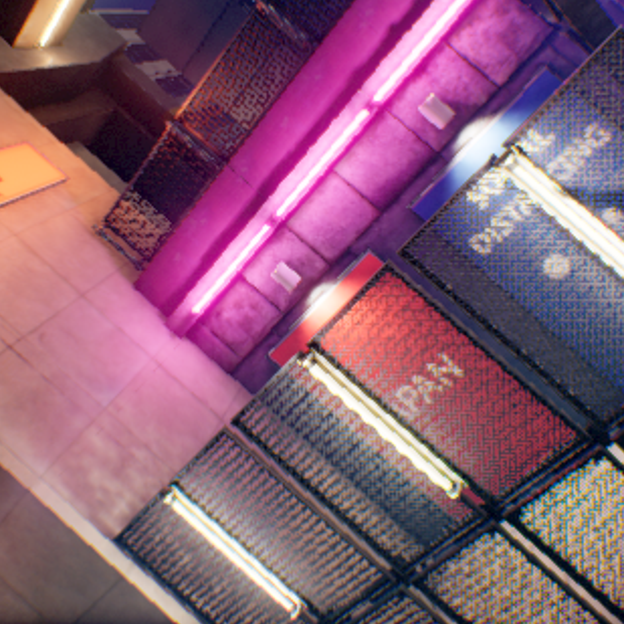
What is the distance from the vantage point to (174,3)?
28830mm

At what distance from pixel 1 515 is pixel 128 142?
47.5ft

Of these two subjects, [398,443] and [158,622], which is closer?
[398,443]

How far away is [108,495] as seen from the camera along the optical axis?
8353 millimetres

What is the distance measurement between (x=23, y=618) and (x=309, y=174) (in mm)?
6991

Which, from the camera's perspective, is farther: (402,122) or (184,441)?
(184,441)

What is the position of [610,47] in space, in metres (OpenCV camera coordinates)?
(2.20, -1.99, 4.70)

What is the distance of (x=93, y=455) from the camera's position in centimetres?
858

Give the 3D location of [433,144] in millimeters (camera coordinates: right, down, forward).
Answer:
(1706, -2460, 9129)

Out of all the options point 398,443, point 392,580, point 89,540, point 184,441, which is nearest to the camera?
point 398,443

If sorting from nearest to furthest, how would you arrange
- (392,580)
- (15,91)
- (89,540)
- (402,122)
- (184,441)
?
1. (392,580)
2. (89,540)
3. (402,122)
4. (184,441)
5. (15,91)

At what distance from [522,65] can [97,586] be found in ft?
27.8

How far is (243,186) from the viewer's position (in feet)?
33.1

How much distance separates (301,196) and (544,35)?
13.1ft

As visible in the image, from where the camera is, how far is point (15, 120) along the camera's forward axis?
40.1 feet

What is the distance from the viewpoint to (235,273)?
1051 centimetres

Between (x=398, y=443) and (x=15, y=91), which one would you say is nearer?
(x=398, y=443)

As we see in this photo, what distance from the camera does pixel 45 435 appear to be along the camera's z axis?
8267mm

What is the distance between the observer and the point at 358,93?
29.2ft

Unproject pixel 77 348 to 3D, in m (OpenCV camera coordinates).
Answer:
(-3.51, 0.47, 9.54)

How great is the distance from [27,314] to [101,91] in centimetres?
1284

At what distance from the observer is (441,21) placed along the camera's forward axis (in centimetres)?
815

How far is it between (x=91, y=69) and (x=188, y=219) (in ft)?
32.1
